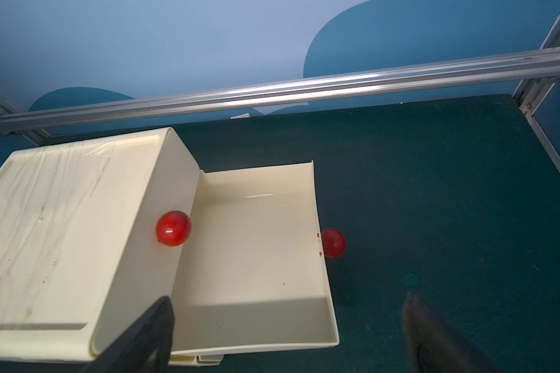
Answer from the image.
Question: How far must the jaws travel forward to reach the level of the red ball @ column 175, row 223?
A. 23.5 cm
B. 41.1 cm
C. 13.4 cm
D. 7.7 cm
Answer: C

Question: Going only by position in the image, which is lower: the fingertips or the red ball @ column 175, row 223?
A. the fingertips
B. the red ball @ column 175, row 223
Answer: A

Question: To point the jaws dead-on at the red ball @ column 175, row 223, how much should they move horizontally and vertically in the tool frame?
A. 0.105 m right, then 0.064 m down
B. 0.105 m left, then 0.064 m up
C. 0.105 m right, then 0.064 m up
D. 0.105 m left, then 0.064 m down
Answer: D

